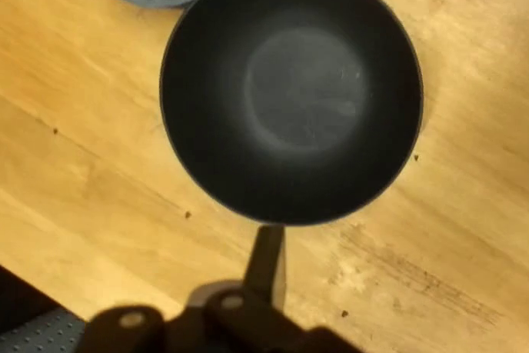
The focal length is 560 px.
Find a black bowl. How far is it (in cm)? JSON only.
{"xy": [291, 91], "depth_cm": 41.6}
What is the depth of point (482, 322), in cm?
43.6
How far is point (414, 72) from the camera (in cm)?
34.9
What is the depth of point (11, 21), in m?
0.461
